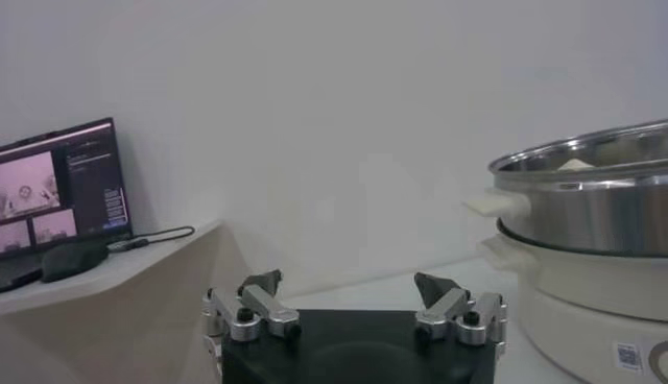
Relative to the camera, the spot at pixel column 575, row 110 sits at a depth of 0.648 m.
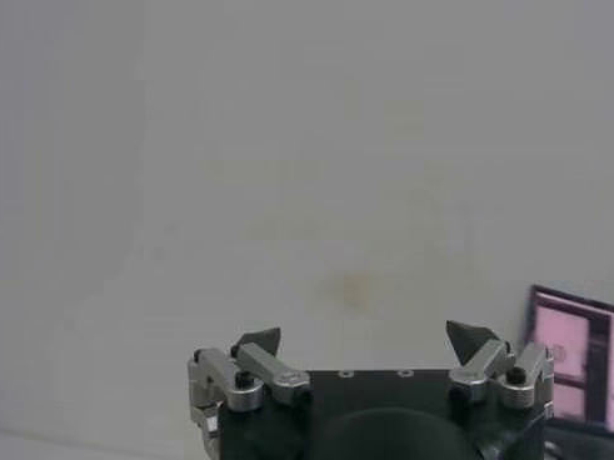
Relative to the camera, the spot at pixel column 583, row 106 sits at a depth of 0.768 m.
